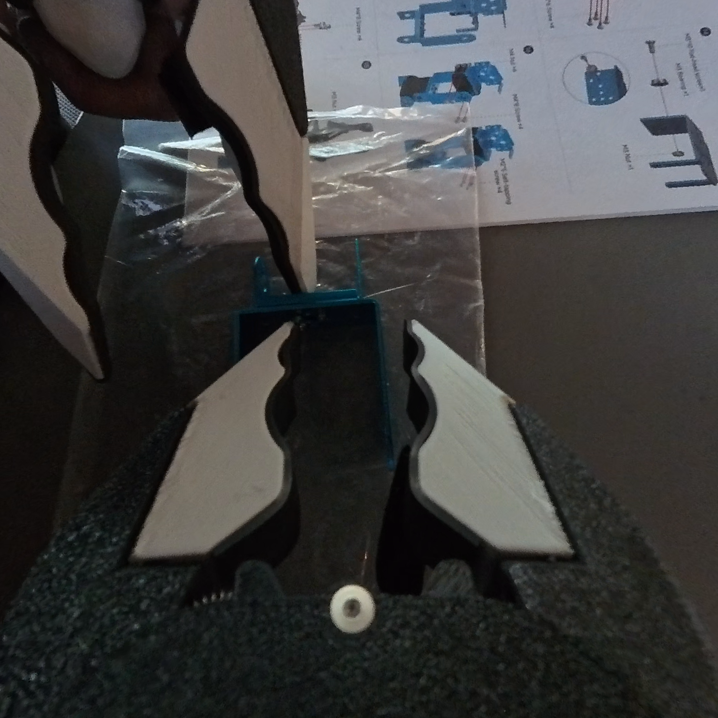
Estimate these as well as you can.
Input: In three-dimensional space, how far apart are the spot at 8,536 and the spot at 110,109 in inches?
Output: 7 in
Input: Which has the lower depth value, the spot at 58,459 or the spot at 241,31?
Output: the spot at 241,31
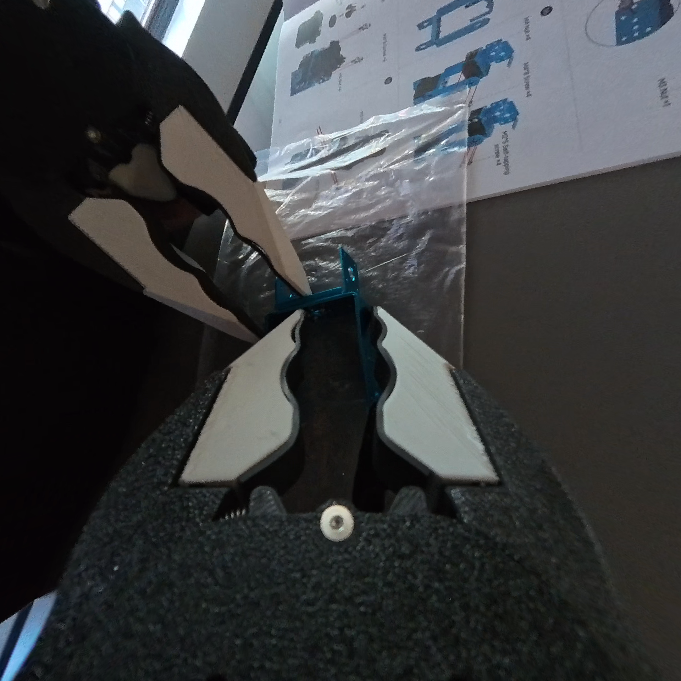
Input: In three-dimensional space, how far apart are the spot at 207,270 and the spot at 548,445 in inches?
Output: 10 in
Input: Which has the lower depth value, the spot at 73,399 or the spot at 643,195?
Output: the spot at 643,195
